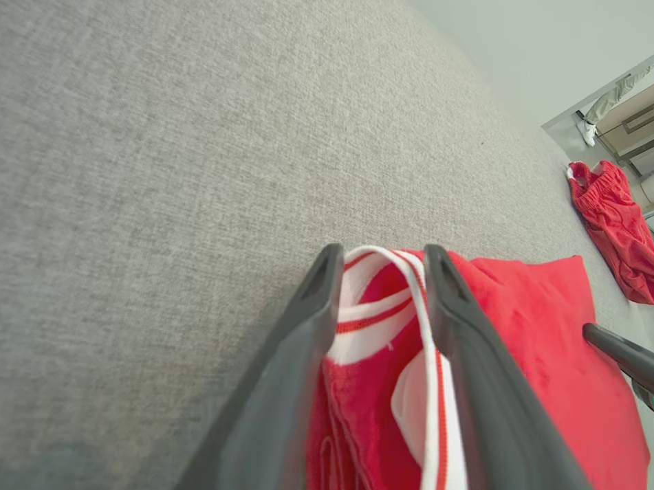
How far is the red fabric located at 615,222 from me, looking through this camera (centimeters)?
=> Close to 37.2 centimeters.
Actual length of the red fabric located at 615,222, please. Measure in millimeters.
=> Roughly 177 millimeters at its longest.
